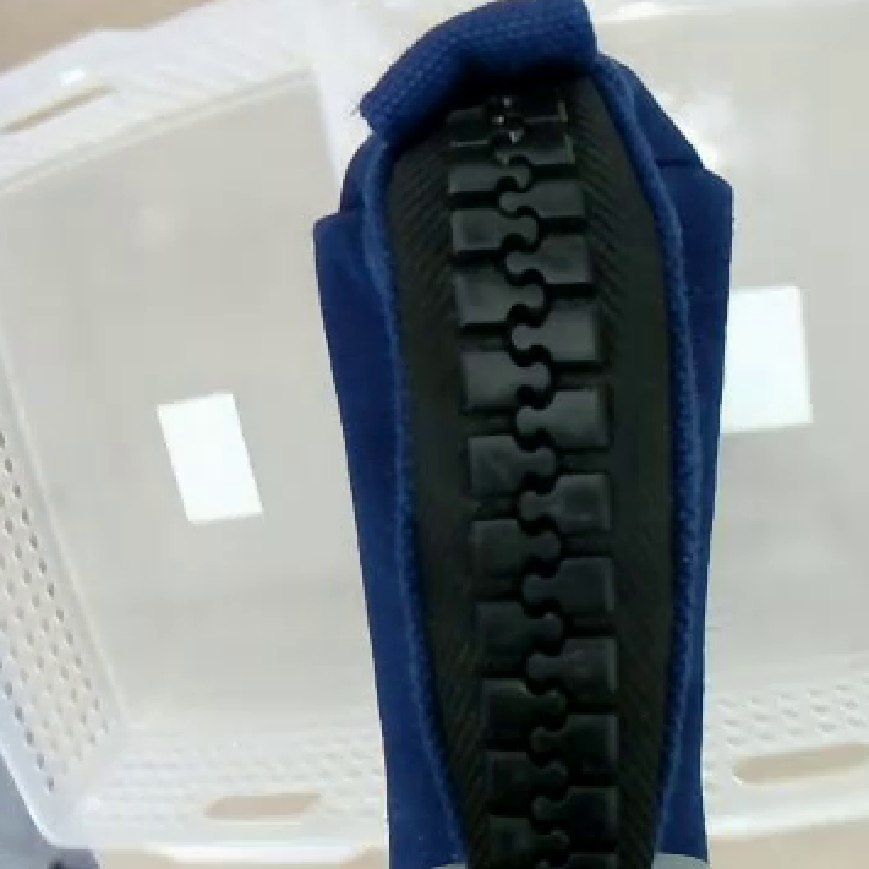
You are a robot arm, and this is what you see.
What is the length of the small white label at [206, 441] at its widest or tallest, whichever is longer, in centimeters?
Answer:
Roughly 5.1 centimetres
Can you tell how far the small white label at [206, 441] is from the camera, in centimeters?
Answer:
Roughly 34.2 centimetres
